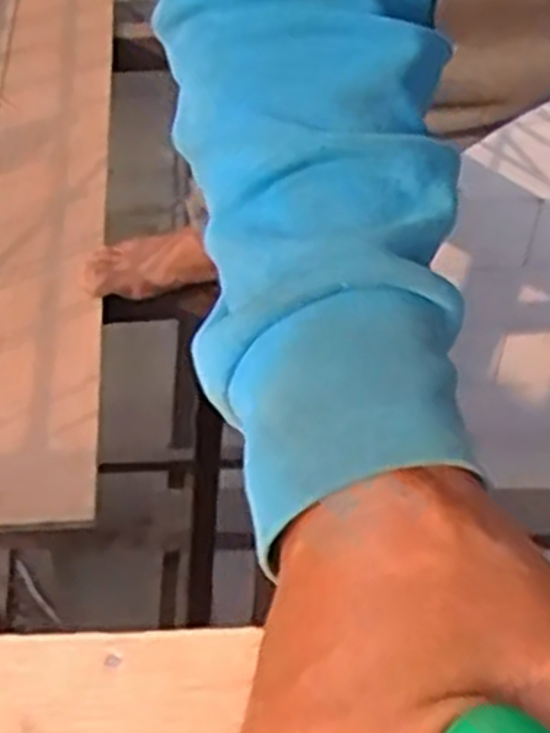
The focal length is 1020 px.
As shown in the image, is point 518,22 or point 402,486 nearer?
point 402,486

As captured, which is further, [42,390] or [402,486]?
[42,390]

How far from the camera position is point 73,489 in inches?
37.64

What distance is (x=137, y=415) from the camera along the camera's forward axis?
2.264m

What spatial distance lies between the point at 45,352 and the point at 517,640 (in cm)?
91.6

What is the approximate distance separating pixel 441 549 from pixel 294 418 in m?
0.055

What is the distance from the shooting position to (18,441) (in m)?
0.991

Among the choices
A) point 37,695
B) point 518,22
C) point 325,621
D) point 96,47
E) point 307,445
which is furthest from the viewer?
point 96,47

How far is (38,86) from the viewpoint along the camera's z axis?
142.5 cm

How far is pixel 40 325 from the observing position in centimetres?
109.6

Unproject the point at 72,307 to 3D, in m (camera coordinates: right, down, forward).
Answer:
(-0.223, -0.065, 1.115)

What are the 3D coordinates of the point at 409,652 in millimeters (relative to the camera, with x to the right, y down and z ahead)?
(25, 54, 204)

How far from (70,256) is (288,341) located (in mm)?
951

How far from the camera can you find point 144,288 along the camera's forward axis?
3.791 ft

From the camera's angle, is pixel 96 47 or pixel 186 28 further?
pixel 96 47

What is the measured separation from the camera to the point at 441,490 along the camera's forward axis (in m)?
0.234

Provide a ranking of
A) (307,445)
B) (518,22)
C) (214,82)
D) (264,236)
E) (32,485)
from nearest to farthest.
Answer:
(307,445), (264,236), (214,82), (518,22), (32,485)

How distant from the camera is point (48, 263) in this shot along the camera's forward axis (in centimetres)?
117.0

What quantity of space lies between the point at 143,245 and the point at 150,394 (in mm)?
1164

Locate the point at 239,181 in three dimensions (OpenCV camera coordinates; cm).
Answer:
(-1.0, -5.4, 29.4)

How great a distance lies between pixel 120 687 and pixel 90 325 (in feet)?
2.542

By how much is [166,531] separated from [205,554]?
0.551 meters

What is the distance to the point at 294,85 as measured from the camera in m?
0.295
